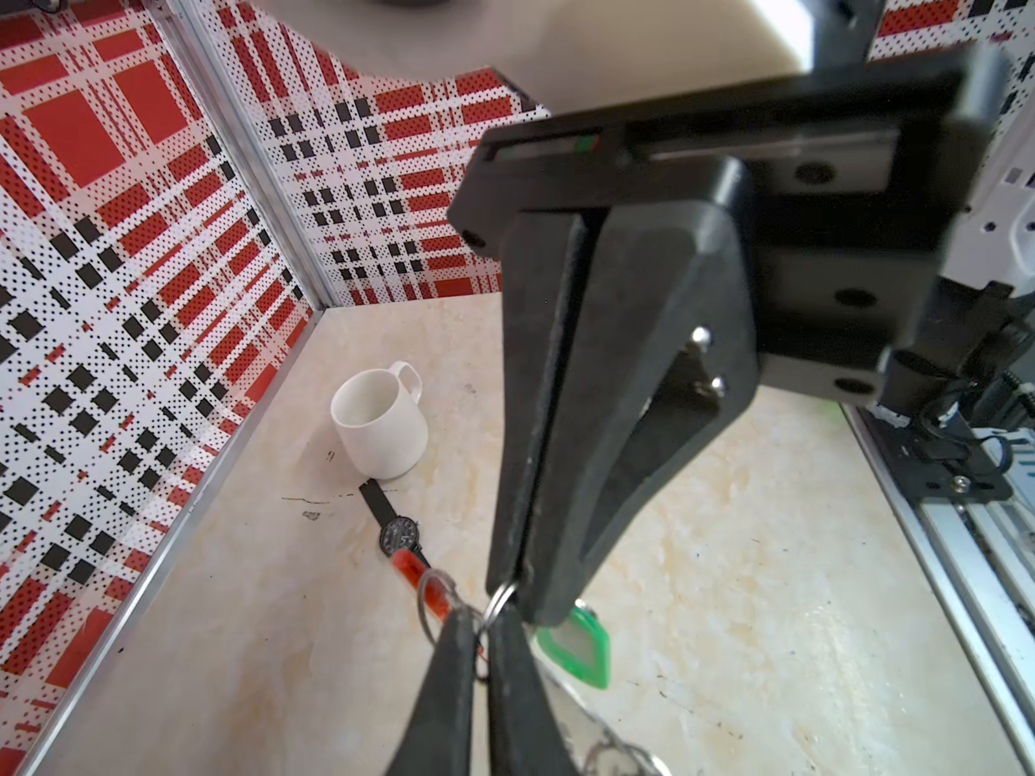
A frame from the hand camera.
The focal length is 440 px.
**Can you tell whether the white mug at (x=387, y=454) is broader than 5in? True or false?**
False

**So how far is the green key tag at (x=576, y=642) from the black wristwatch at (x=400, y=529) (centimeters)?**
34.9cm

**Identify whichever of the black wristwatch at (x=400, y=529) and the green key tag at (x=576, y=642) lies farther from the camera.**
The black wristwatch

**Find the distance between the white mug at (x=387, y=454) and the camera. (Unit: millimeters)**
472mm

